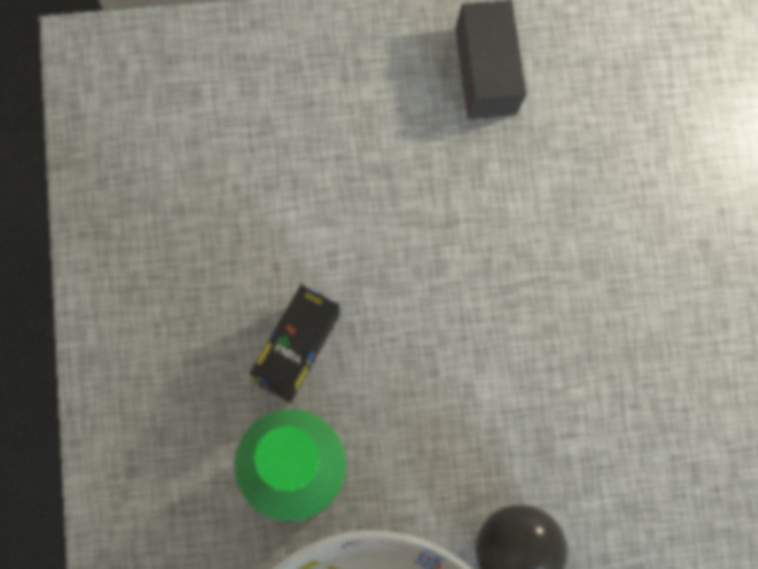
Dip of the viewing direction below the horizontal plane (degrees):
76°
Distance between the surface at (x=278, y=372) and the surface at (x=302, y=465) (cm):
15.2 cm
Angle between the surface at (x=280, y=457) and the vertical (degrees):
90°
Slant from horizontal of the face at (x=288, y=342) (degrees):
0°
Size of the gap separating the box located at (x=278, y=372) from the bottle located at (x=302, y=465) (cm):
1.7 cm
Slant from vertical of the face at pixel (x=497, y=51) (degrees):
90°
